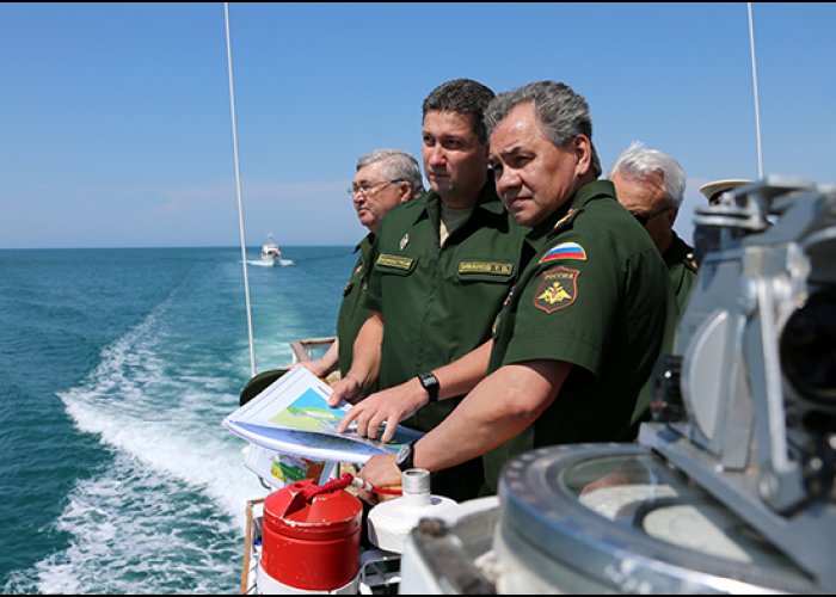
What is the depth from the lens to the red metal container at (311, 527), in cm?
124.2
